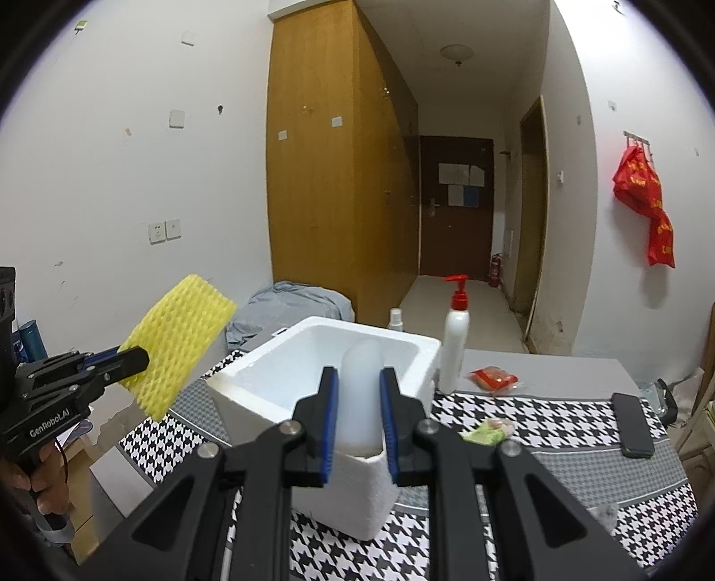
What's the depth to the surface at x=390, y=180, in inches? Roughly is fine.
80in.
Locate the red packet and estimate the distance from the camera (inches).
x=494, y=378, 17in
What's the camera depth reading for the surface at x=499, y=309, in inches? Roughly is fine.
107in.
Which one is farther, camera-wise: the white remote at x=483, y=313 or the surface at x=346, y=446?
Not in the image.
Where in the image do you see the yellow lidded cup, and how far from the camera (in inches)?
No yellow lidded cup in this image.
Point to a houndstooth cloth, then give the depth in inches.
x=536, y=429, 13in
